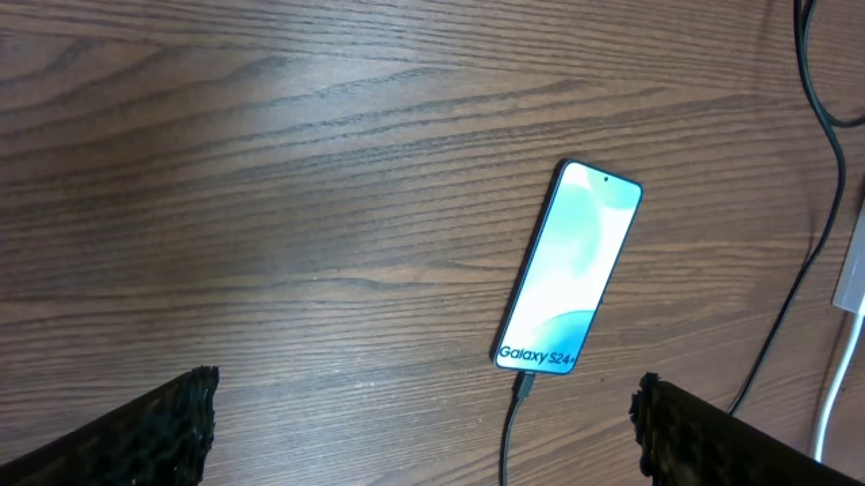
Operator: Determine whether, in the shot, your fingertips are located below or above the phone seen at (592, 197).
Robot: The fingertips appear below the phone seen at (592, 197) in the shot.
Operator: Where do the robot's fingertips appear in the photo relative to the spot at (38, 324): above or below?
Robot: The robot's fingertips appear below the spot at (38, 324) in the photo.
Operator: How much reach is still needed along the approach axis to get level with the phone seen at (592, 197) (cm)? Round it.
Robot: Something like 22 cm.
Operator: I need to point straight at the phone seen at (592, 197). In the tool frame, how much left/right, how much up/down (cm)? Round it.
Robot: It's 11 cm right and 3 cm down.
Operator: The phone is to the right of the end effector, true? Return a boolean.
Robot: true
